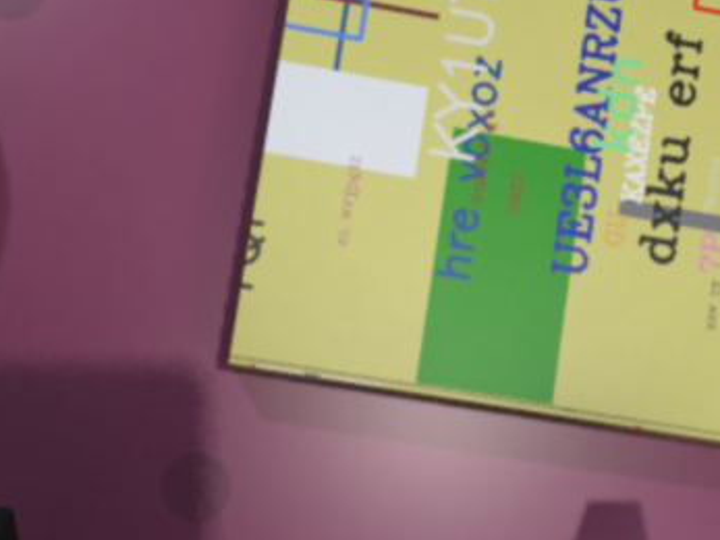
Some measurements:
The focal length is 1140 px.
Measured from the camera, the book seen at (675, 138) is 5.8 inches away.
The camera's distance to the spot at pixel (557, 113) comes out to 5.8 inches.
The spot at pixel (343, 15) has a depth from the camera of 5.7 inches.
The Euclidean distance from the spot at pixel (291, 117) to the spot at pixel (150, 252) measures 1.1 inches.
The spot at pixel (582, 102) is at a depth of 5.8 inches.
The direct distance between the spot at pixel (343, 15) and the book seen at (675, 138) works out to 1.8 inches.
